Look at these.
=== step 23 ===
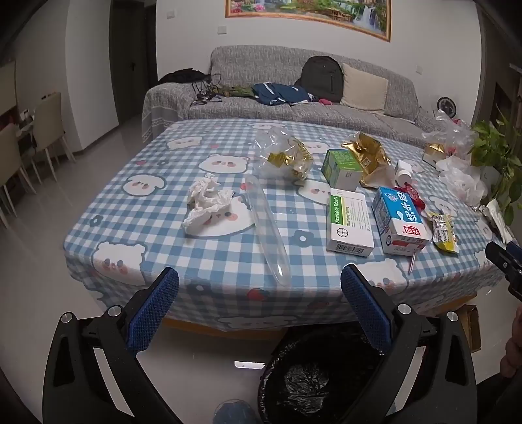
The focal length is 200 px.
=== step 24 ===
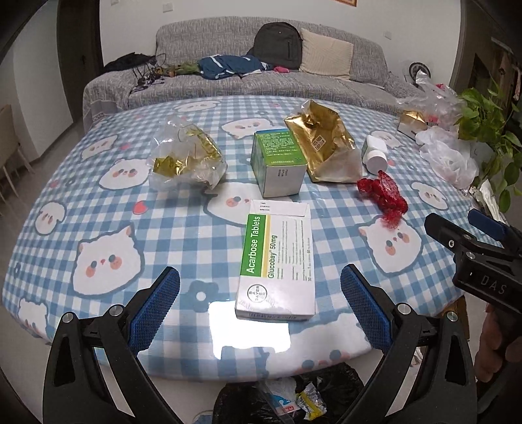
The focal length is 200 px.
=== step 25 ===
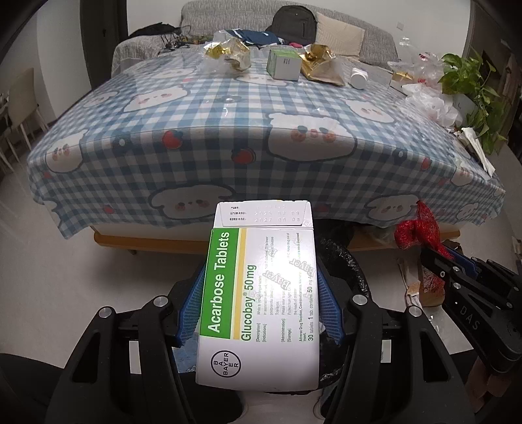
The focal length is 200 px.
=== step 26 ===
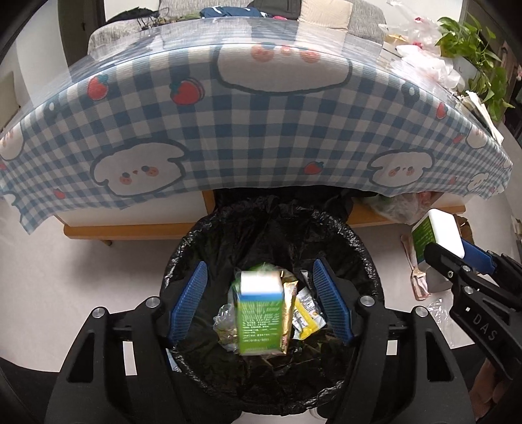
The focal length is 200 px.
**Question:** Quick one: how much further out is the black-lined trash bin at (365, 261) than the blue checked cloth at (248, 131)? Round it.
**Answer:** 7cm.

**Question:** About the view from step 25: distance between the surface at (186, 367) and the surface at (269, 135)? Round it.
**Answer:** 50cm.

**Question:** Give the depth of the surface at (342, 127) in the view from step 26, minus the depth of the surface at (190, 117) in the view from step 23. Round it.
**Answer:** -86cm.

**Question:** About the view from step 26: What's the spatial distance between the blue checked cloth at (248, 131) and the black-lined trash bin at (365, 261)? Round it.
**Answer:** 22cm.

